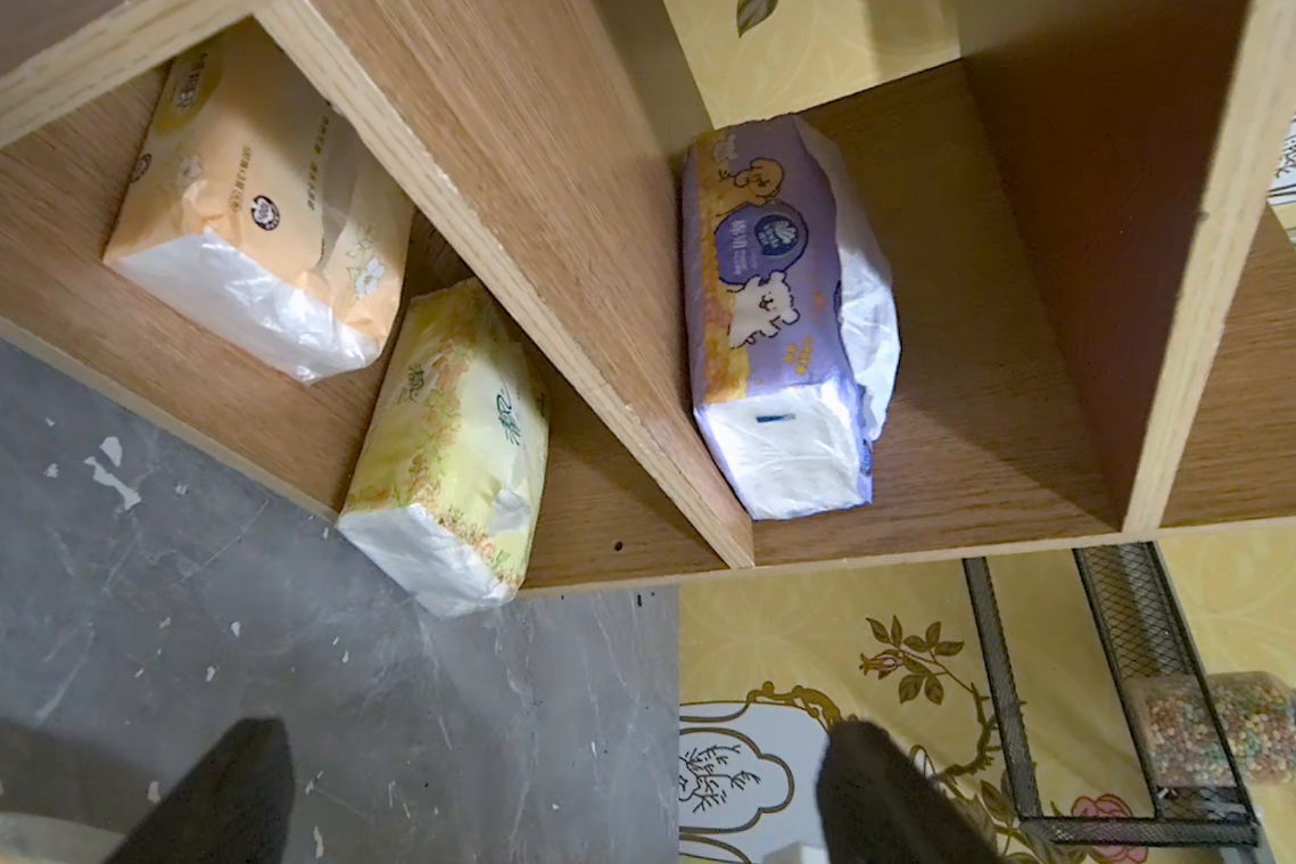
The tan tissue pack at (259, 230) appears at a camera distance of 9.9 in.
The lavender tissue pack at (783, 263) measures 3.0 in across.
